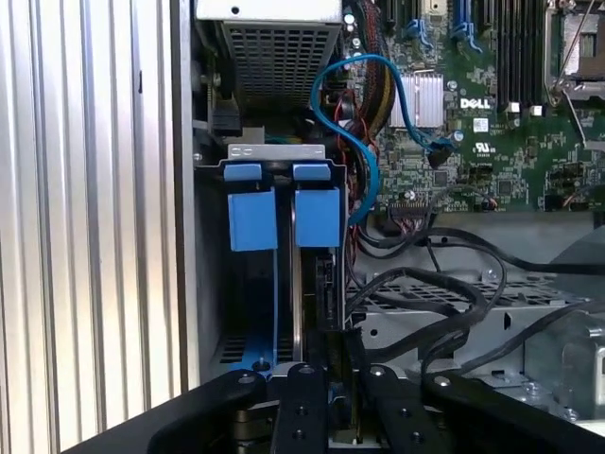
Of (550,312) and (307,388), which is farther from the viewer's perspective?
(550,312)

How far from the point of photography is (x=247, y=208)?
0.17 metres

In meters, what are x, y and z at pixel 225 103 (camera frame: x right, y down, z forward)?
(-0.040, -0.068, 0.196)

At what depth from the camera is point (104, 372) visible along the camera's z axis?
31.2cm

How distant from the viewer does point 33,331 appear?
11.98 inches

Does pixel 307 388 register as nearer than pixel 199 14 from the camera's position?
Yes

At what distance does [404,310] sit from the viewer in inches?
9.48

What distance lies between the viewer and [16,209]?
0.982 ft

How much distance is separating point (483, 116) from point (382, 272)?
0.521 feet

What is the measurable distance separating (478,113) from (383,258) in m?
0.15

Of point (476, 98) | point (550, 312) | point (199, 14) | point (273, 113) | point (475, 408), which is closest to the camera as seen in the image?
point (475, 408)

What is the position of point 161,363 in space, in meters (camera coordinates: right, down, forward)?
(-0.119, 0.112, 0.316)

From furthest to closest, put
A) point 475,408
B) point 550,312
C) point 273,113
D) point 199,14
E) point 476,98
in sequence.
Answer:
1. point 476,98
2. point 273,113
3. point 550,312
4. point 199,14
5. point 475,408

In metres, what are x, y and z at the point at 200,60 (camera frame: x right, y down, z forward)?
(-0.047, -0.080, 0.173)

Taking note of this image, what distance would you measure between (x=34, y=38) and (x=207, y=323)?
28.1 cm

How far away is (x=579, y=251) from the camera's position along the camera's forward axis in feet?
0.89

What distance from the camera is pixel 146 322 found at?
0.31 metres

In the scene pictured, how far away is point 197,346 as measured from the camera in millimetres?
160

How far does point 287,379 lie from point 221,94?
0.15 meters

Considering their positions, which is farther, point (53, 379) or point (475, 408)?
point (53, 379)

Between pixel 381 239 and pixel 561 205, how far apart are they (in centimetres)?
16.6

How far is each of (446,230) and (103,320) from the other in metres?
0.30

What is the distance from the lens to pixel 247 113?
11.44 inches
